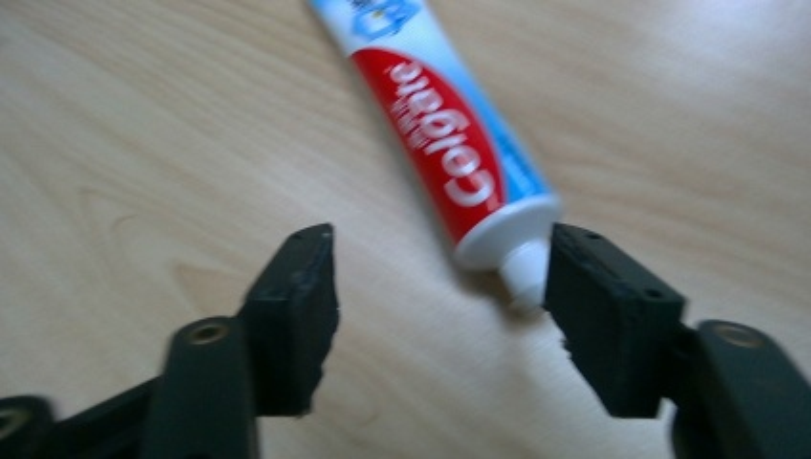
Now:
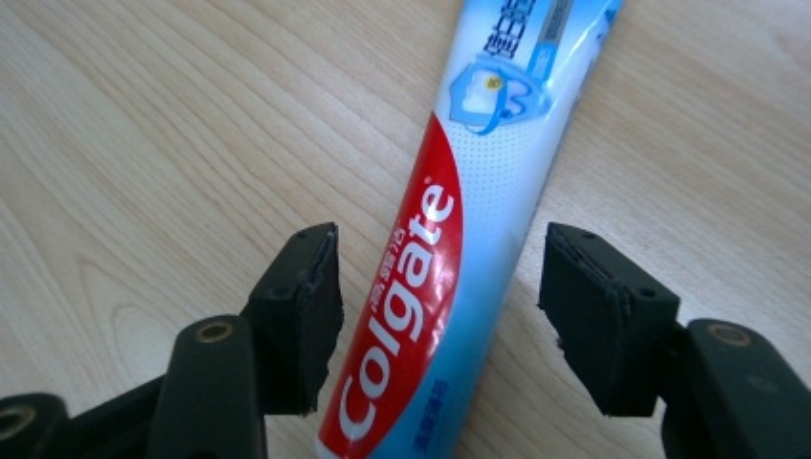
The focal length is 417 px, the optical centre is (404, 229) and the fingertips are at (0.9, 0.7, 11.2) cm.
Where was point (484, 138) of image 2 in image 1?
[401, 32]
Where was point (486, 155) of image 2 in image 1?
[413, 35]
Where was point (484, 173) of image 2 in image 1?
[422, 41]
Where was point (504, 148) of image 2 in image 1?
[417, 28]
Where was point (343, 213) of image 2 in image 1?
[317, 123]
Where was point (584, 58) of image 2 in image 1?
out of view
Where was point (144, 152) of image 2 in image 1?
[144, 106]
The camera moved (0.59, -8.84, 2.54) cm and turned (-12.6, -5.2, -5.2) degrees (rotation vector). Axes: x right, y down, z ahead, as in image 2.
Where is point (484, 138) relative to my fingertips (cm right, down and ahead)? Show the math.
In image 1: (401, 32)
Lens distortion: small
Without the rotation = (401, 32) rotated by (12.6, 5.2, 5.2) degrees = (467, -95)
Disparity in y = -95 - 138 = -233 px
Pixels from centre = -95 - 229 = -324 px
Depth = (focal length × move down - pixels from centre × move ahead) / disparity = (417 × (-8.84) - (-324) × 2.54) / (-233) = (-3686.28 - (-822.96)) / (-233) = -2863.32 / (-233) = 12.3 cm
Right of the camera = (x - centre x) × depth / focal length = (484 - 404) × 12.3 / 417 = 2.4 cm
Down from the camera = (y - centre y) × depth / focal length = (138 - 229) × 12.3 / 417 = -2.7 cm
From the fingertips = (right, down, depth) - fingertips = (2.4, -2.7, 12.3) - (0.9, 0.7, 11.2) = (1.5, -3.4, 1.1) cm
Would closing now pinch that exact spot? no
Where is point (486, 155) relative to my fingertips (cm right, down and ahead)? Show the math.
In image 1: (413, 35)
Lens distortion: small
Without the rotation = (413, 35) rotated by (12.6, 5.2, 5.2) degrees = (480, -90)
Disparity in y = -90 - 155 = -245 px
Pixels from centre = -90 - 229 = -319 px
Depth = (focal length × move down - pixels from centre × move ahead) / disparity = (417 × (-8.84) - (-319) × 2.54) / (-245) = (-3686.28 - (-810.26)) / (-245) = -2876.02 / (-245) = 11.7 cm
Right of the camera = (x - centre x) × depth / focal length = (486 - 404) × 11.7 / 417 = 2.3 cm
Down from the camera = (y - centre y) × depth / focal length = (155 - 229) × 11.7 / 417 = -2.1 cm
From the fingertips = (right, down, depth) - fingertips = (2.3, -2.1, 11.7) - (0.9, 0.7, 11.2) = (1.4, -2.8, 0.5) cm
Would closing now pinch that exact spot? no
